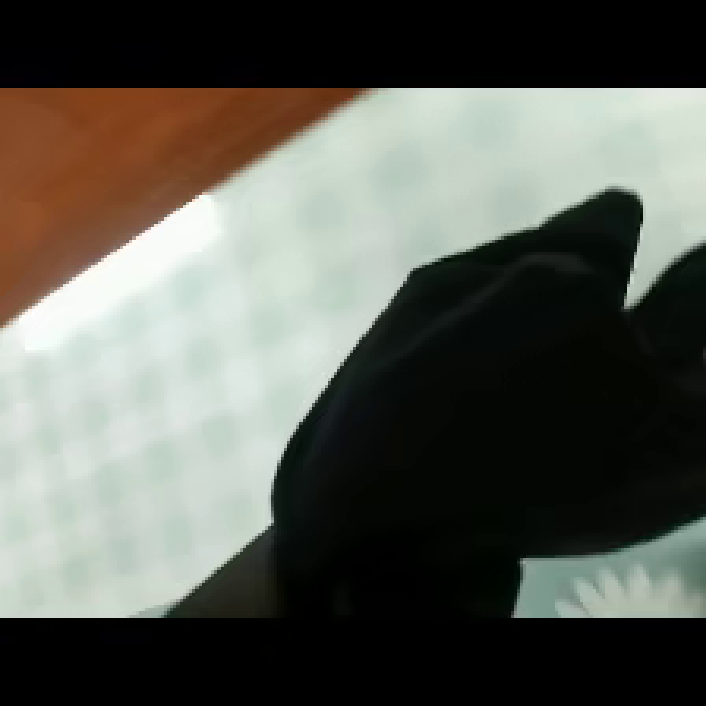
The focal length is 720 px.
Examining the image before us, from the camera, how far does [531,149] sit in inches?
21.94

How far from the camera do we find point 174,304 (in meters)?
0.734

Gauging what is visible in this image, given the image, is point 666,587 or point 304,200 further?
point 304,200

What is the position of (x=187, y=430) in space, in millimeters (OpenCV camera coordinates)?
(-118, 38, 715)

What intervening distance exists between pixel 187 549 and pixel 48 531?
0.199 meters

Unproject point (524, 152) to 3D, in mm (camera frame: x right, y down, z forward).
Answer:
(169, -186, 560)

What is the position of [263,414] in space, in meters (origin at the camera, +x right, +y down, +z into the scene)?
(-0.040, 0.021, 0.670)

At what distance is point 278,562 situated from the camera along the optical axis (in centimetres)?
15.4

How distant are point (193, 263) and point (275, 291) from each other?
0.106m

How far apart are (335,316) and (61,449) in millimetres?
367

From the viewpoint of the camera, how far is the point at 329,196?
64.9cm

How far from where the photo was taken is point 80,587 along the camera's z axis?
2.545 ft

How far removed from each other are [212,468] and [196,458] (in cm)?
2.2

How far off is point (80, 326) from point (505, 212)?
47.5 cm

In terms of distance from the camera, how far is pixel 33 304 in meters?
0.848

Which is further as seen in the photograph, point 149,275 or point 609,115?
point 149,275

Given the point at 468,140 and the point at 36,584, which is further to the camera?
the point at 36,584

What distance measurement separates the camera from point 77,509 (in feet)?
2.579

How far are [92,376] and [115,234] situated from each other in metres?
0.154

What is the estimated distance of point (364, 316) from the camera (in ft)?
2.044

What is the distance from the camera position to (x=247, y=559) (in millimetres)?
159
